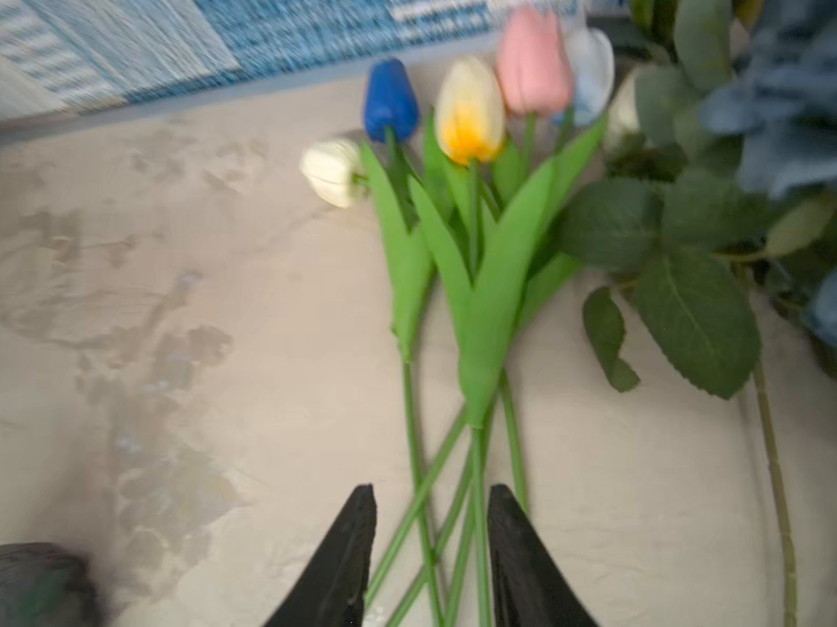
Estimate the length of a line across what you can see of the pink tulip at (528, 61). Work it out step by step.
Real span ~ 3.1 cm
Endpoints: (497, 69), (565, 53)
Span in the image = sqrt((565 - 497)**2 + (69 - 53)**2) = 70 px
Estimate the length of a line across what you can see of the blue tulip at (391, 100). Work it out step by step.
Real span ~ 3.0 cm
Endpoints: (364, 100), (416, 100)
Span in the image = 416 - 364 = 52 px
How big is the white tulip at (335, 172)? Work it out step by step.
Real span ~ 3.3 cm
Endpoints: (312, 188), (360, 156)
Span in the image = sqrt((360 - 312)**2 + (188 - 156)**2) = 58 px
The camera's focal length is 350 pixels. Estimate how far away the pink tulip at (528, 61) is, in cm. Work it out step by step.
Distance from the camera = focal length * real span / span in the image = 350 * 3.1 / 70 = 15.5 cm
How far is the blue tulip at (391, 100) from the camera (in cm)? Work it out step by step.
Distance from the camera = focal length * real span / span in the image = 350 * 3.0 / 52 = 20.2 cm
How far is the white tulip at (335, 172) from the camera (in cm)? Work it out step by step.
Distance from the camera = focal length * real span / span in the image = 350 * 3.3 / 58 = 19.9 cm
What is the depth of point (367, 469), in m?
0.187
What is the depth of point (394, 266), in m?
0.193
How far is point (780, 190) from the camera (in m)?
0.086
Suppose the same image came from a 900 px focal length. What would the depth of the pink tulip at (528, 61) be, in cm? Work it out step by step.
Distance from the camera = focal length * real span / span in the image = 900 * 3.1 / 70 = 39.9 cm
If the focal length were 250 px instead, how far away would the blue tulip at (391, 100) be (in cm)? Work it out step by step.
Distance from the camera = focal length * real span / span in the image = 250 * 3.0 / 52 = 14.4 cm
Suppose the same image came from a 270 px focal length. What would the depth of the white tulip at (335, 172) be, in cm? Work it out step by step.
Distance from the camera = focal length * real span / span in the image = 270 * 3.3 / 58 = 15.4 cm
